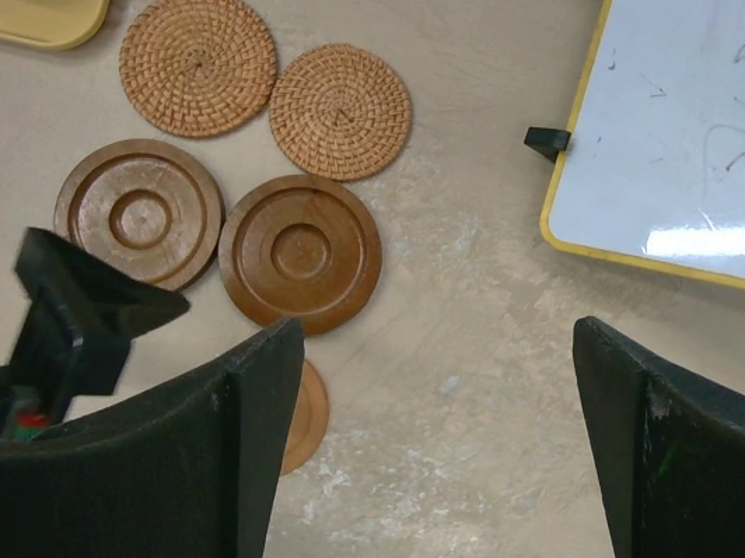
Test item: indicate whether the yellow tray near x=51, y=10 is located left or right of the gripper.
A: left
B: right
A

How deep is the yellow tray near x=51, y=10 relative to the fingertips, in the gripper's pointing direction?
A: 29.8 cm
B: 97.1 cm
C: 16.5 cm
D: 53.8 cm
A

